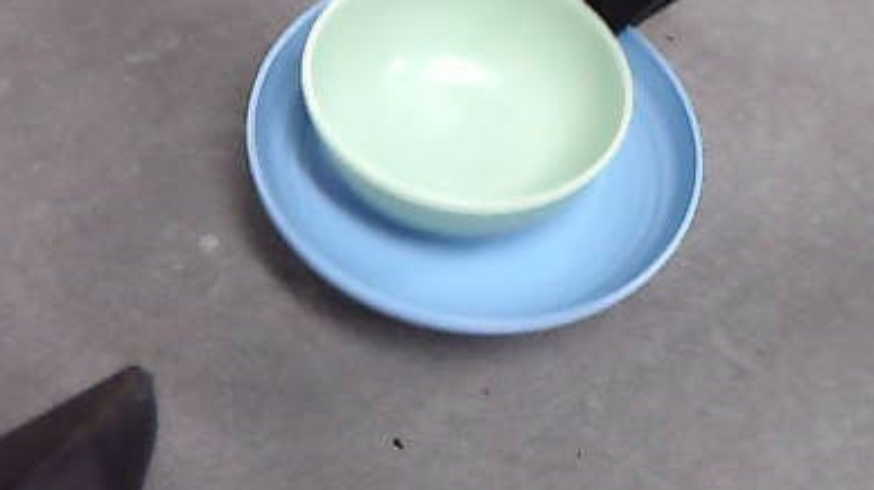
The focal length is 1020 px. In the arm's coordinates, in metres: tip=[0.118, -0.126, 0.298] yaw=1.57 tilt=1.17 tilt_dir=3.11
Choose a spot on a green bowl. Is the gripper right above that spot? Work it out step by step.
Green bowl: at (466, 84)
Going straight down, the gripper lands: below the picture
Gap right in the picture ~ -0.020 m
Gap up in the picture ~ 0.323 m
Picture right, in the arm's axes = (cos(yaw), sin(yaw)) = (cos(1.57), sin(1.57)) = (0.001, 1.000)
Picture up, in the arm's axes = (-sin(yaw), cos(yaw)) = (-1.000, 0.001)
Move = gap right * picture right + gap up * picture up = -0.020 * (0.001, 1.000) + 0.323 * (-1.000, 0.001) = (-0.323, -0.020) m
Goal = tip + move = (0.118, -0.126) + (-0.323, -0.020) = (-0.205, -0.146) m
Distance to move = sqrt((-0.323)**2 + (-0.020)**2) = 0.324 m
Lined up (within 0.02 m)? 0.324 >= 0.02, so no
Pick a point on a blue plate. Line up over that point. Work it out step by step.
Blue plate: at (567, 256)
Going straight down, the gripper lands: below the picture
Gap right in the picture ~ 0.032 m
Gap up in the picture ~ 0.239 m
Picture right, in the arm's axes = (cos(yaw), sin(yaw)) = (cos(1.57), sin(1.57)) = (0.001, 1.000)
Picture up, in the arm's axes = (-sin(yaw), cos(yaw)) = (-1.000, 0.001)
Move = gap right * picture right + gap up * picture up = 0.032 * (0.001, 1.000) + 0.239 * (-1.000, 0.001) = (-0.239, 0.032) m
Goal = tip + move = (0.118, -0.126) + (-0.239, 0.032) = (-0.121, -0.094) m
Distance to move = sqrt((-0.239)**2 + 0.032**2) = 0.241 m
Lined up before the move (within 0.02 m)? 0.241 >= 0.02, so no
